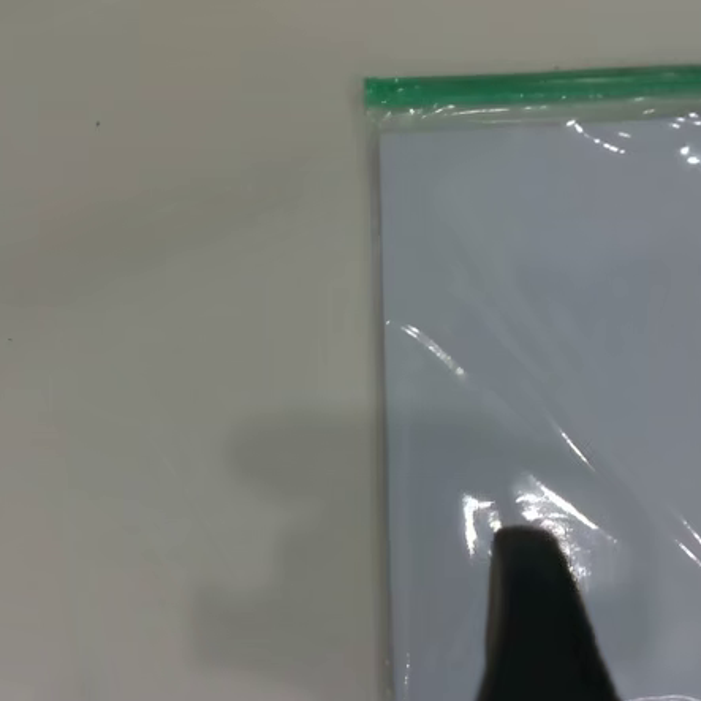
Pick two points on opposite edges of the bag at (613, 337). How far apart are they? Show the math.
Actual size ≈ 23.4 cm
Endpoints: (605, 70), (624, 695)
Size in the image = √((624 − 605)² + (695 − 70)²) = 625 px
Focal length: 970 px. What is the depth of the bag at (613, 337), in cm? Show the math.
Distance = focal length × actual size ÷ size in the image = 970 × 23.4 ÷ 625 = 36.3 cm
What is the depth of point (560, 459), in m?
0.36
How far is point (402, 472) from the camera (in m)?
0.36
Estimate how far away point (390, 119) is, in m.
0.38
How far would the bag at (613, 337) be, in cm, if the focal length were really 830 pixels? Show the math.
Distance = focal length × actual size ÷ size in the image = 830 × 23.4 ÷ 625 = 31.1 cm
